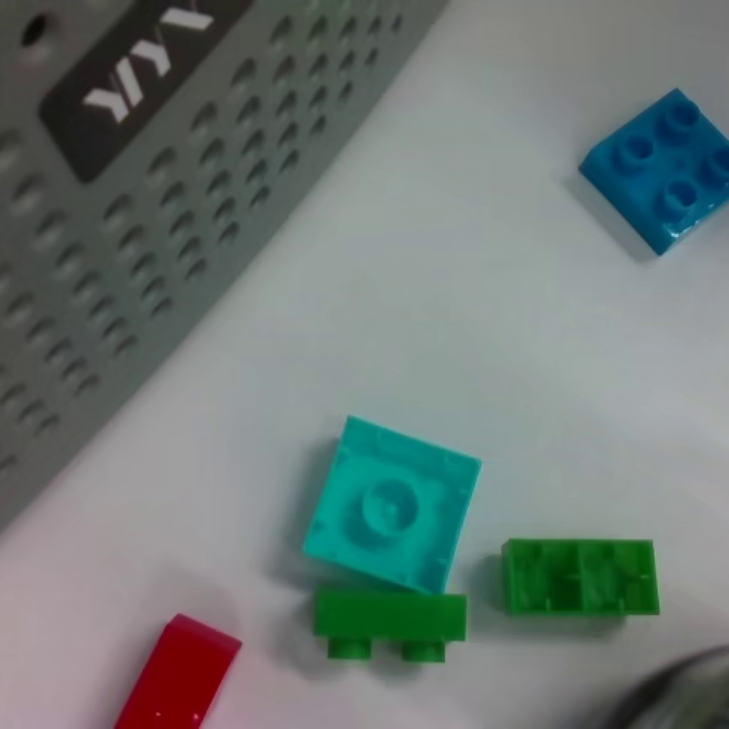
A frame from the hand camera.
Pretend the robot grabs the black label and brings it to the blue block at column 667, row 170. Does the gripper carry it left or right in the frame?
Right.
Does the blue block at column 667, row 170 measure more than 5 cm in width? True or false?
False.
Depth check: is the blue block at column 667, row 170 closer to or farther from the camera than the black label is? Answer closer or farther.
Farther.
